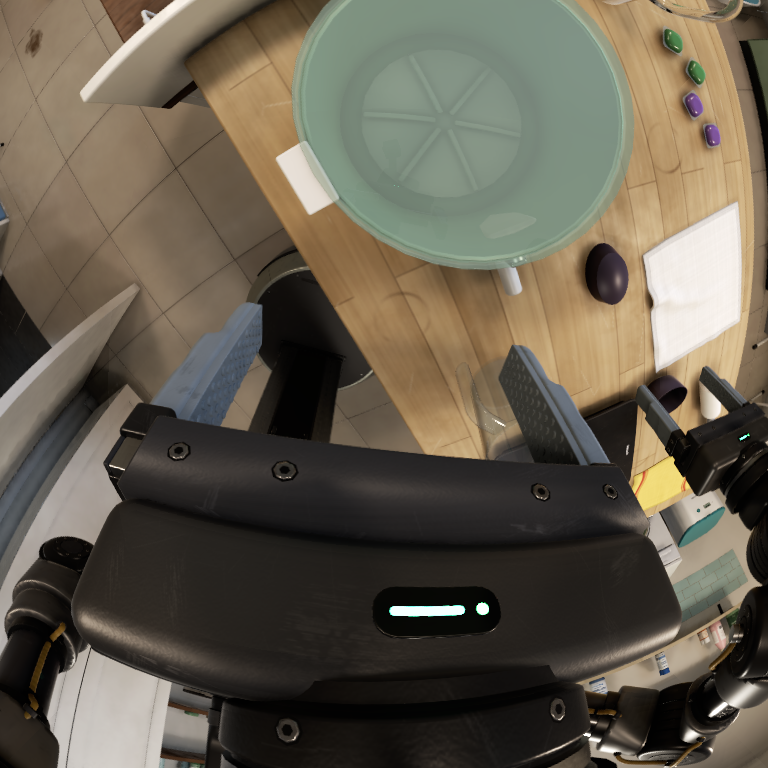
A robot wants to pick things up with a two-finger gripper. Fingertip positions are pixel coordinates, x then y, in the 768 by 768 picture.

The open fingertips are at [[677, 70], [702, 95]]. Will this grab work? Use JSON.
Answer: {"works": false, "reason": "slips"}

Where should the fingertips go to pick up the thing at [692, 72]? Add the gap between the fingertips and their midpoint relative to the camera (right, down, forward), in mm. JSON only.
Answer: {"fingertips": [[687, 85], [695, 57]], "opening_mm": 60, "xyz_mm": [434, -441, 205]}

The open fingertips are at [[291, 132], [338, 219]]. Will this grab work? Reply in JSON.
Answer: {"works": true}

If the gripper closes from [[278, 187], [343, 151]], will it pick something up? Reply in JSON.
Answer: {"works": true}

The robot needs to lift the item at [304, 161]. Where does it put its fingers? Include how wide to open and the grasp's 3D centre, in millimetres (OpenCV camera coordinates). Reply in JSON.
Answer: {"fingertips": [[287, 191], [341, 161]], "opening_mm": 47, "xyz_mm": [-53, -157, 229]}

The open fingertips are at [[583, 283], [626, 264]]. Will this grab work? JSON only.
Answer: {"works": true}

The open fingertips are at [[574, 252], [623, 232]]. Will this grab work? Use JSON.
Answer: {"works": false, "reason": "misses"}

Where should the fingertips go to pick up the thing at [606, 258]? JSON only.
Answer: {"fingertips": [[580, 275], [626, 260]]}

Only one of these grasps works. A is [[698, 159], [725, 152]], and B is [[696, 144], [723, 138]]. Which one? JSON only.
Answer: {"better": "B", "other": "misses"}

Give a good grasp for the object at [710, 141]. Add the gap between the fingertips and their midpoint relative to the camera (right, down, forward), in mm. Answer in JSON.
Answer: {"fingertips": [[705, 114], [712, 156]], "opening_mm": 67, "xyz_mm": [481, -368, 259]}

